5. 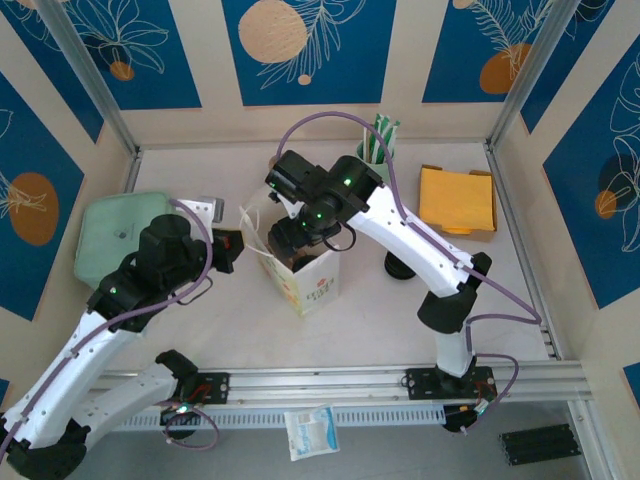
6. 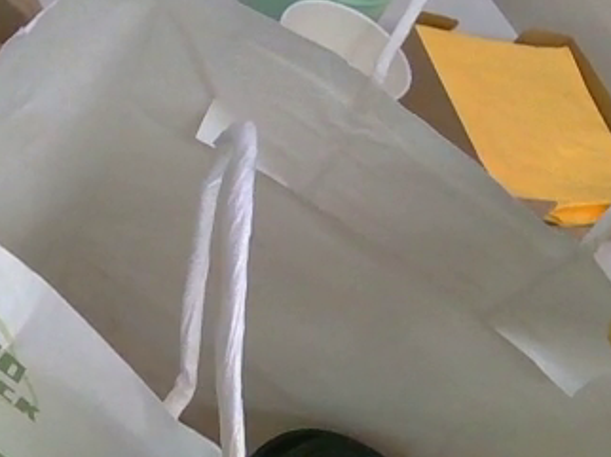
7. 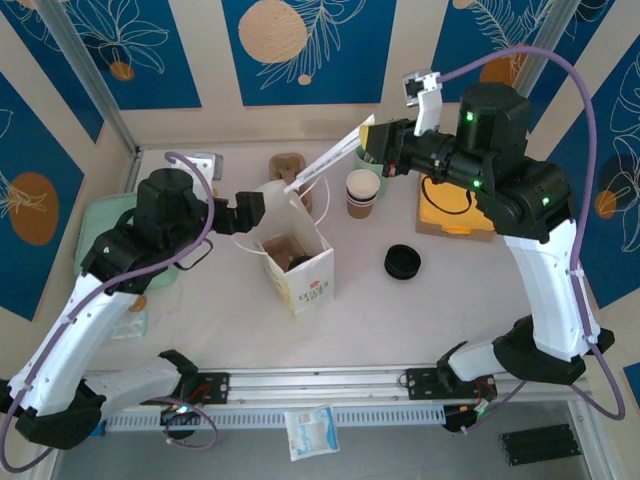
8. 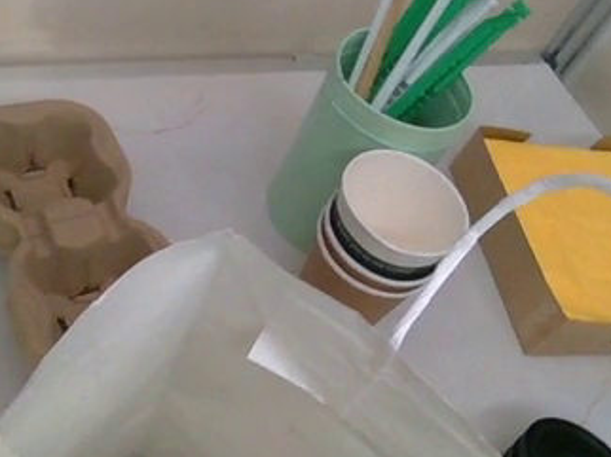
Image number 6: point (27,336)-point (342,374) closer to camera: point (27,336)
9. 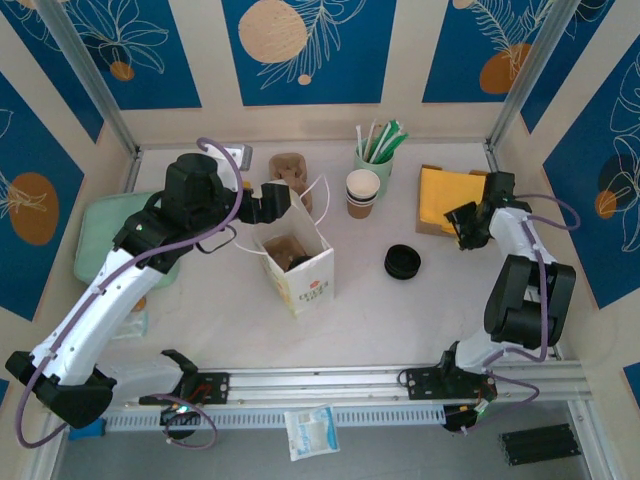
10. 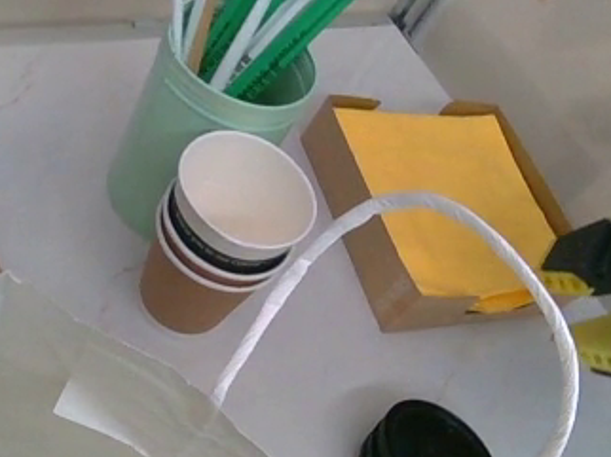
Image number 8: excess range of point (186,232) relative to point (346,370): 13 inches
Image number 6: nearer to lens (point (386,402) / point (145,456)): point (145,456)
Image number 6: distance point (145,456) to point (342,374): 6 inches
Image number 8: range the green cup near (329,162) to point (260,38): 10 inches
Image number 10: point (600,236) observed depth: 21 inches
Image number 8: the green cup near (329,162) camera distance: 22 inches
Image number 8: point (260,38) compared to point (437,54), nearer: point (437,54)
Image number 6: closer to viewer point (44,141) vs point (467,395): point (44,141)
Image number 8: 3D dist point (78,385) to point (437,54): 16 inches
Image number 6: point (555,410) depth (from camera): 10 inches
